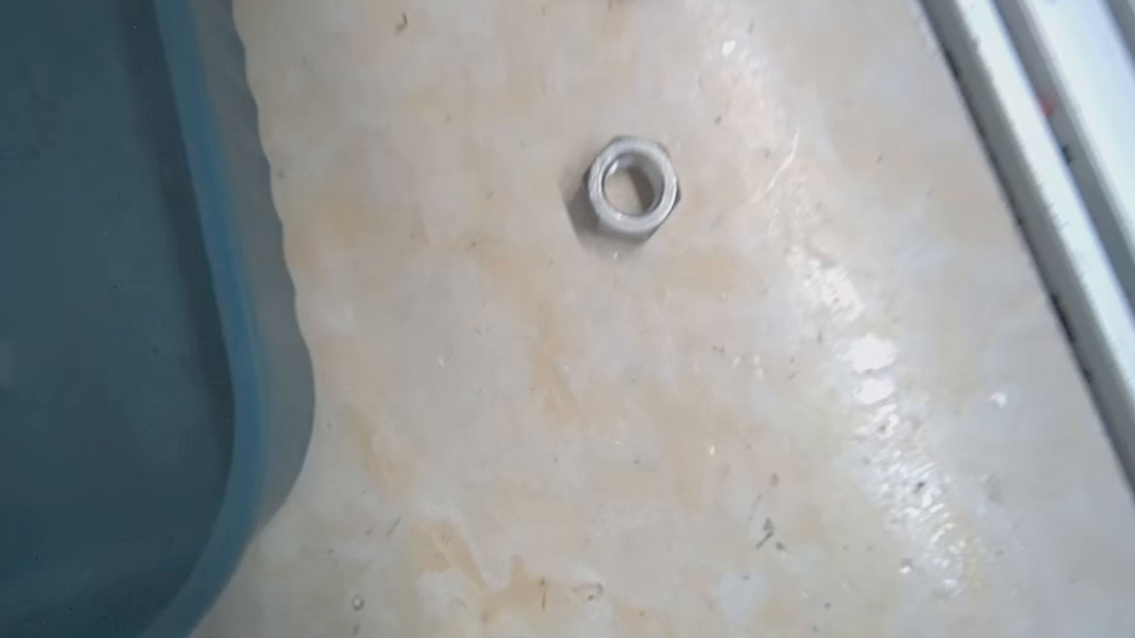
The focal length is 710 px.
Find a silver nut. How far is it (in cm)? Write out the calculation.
Location: (630, 153)
Opposite edges: (605, 231), (658, 144)
Apparent span = sqrt((658 - 605)^2 + (231 - 144)^2) = 102 px
Real span: about 2.5 cm
Depth = focal length * real span / apparent span = 710 * 2.5 / 102 = 17.4 cm
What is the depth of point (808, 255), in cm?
19.4
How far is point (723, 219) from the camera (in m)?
0.194
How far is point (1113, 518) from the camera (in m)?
0.189
